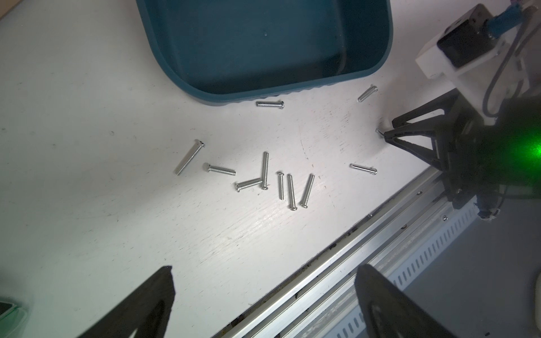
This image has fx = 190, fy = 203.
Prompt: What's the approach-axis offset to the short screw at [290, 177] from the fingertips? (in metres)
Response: It's 0.151 m.

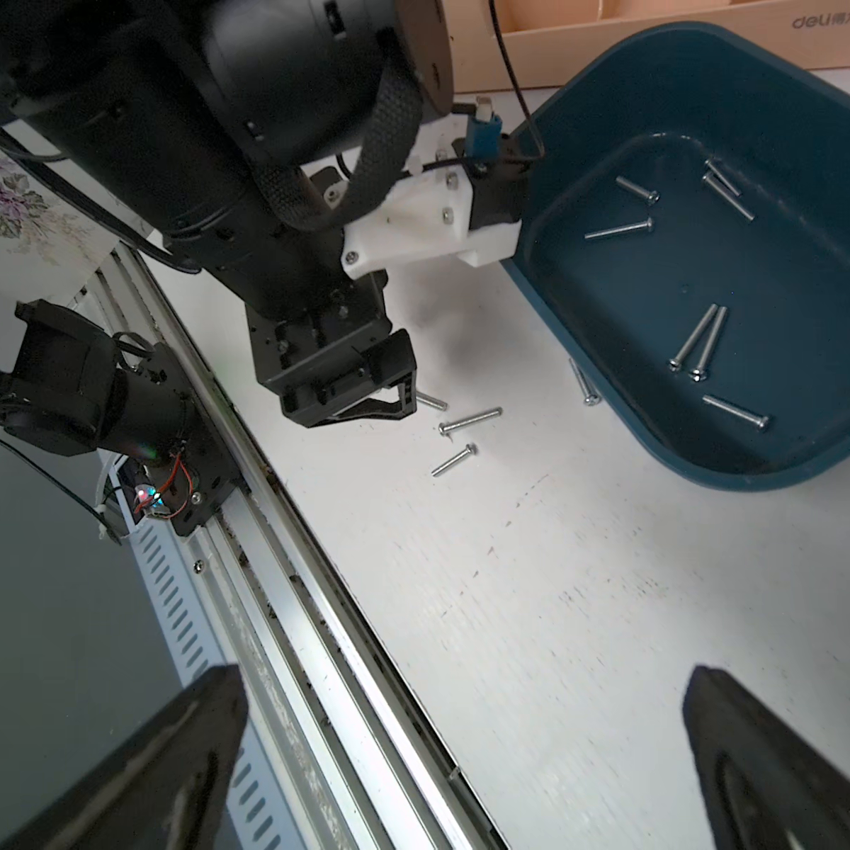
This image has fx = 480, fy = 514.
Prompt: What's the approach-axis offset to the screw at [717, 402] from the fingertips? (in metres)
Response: It's 0.178 m.

